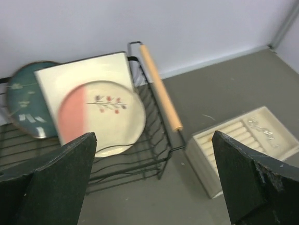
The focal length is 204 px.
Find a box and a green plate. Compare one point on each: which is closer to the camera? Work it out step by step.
Box: pixel (212, 167), depth ≈ 43.9 cm
Green plate: pixel (25, 100), depth ≈ 49.7 cm
Depths: 43.9 < 49.7
Closer to the camera: box
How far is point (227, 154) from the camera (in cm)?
11.9
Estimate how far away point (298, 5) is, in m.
0.74
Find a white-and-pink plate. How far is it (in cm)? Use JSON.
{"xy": [103, 116], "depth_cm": 50.6}
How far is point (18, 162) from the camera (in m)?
0.52
